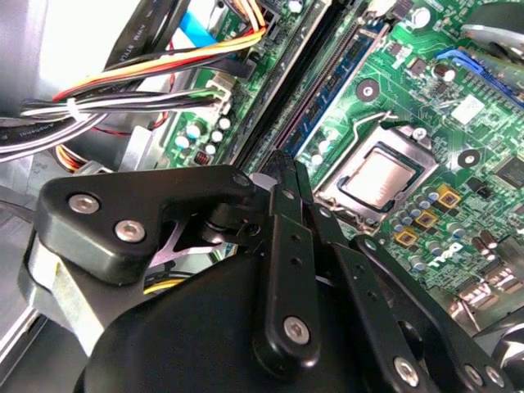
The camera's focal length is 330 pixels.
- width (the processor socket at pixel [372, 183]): 5.7cm.
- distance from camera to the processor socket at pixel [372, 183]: 19.3cm.
